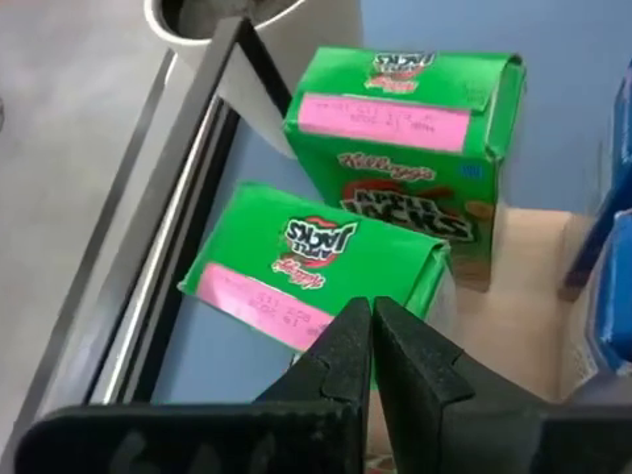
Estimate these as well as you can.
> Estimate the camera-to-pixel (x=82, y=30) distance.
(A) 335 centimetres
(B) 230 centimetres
B
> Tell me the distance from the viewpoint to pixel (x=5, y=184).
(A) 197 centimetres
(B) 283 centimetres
A
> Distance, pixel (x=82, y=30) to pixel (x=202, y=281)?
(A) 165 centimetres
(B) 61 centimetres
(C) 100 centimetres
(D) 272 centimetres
D
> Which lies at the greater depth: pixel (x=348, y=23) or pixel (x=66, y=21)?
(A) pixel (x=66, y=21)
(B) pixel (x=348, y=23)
A
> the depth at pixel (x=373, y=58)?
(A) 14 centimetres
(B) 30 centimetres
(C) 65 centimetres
A
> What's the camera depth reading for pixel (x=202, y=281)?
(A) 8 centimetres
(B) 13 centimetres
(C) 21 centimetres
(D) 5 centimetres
B
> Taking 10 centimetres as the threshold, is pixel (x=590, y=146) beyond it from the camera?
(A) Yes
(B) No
A
